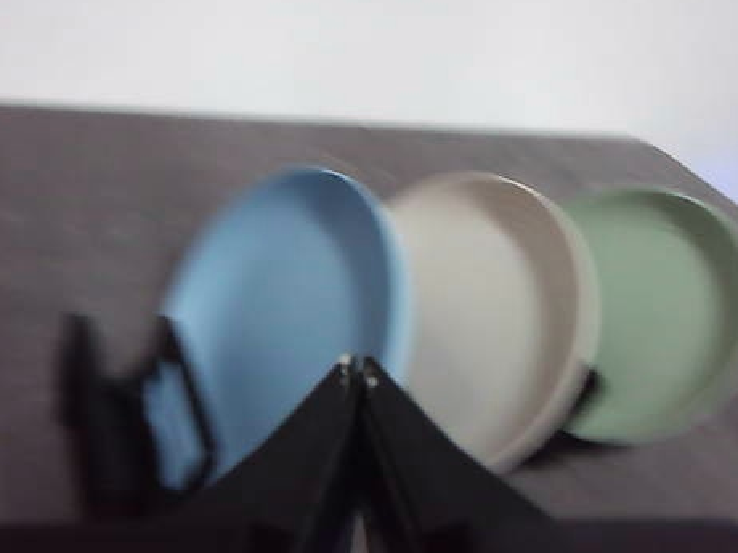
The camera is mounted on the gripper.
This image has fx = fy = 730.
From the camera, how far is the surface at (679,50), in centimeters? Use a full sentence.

Measured from the camera, the surface at (679,50) is 104.9 centimeters away.

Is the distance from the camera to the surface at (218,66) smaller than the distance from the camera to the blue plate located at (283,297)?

Nope.

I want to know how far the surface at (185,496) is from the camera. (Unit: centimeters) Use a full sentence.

From where the picture was taken, the surface at (185,496) is about 38.2 centimeters away.

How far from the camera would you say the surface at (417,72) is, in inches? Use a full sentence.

The camera is separated from the surface at (417,72) by 35.1 inches.

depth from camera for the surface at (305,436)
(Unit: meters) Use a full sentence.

From where the picture was taken, the surface at (305,436) is about 0.100 meters away.

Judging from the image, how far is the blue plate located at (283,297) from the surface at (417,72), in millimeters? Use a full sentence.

The 3D distance between the blue plate located at (283,297) and the surface at (417,72) comes to 543 millimeters.

